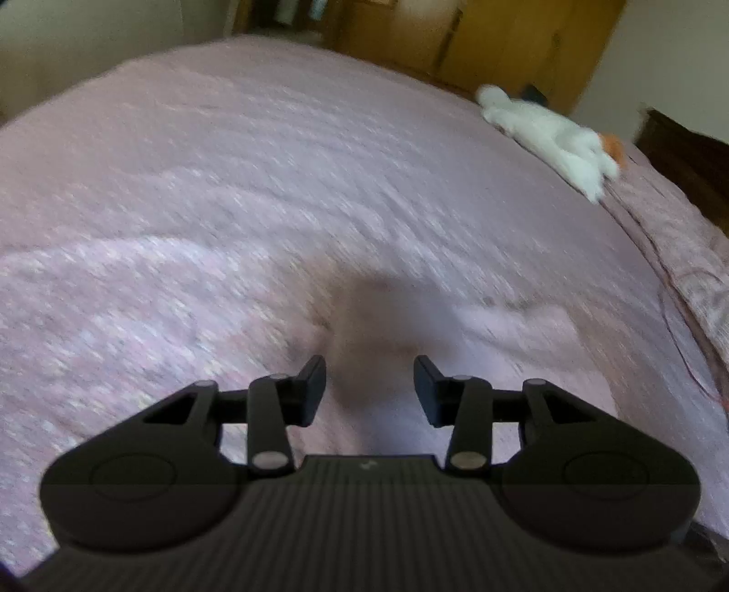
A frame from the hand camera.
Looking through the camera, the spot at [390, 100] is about seventy-four centimetres away.
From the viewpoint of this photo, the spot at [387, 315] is twenty-six centimetres away.
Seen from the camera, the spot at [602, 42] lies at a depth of one hundred sixty-six centimetres.
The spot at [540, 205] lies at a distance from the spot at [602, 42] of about two hundred fifty centimetres.
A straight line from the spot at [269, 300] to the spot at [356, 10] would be two hundred sixty-nine centimetres long.
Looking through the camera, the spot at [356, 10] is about one hundred ninety-six centimetres away.
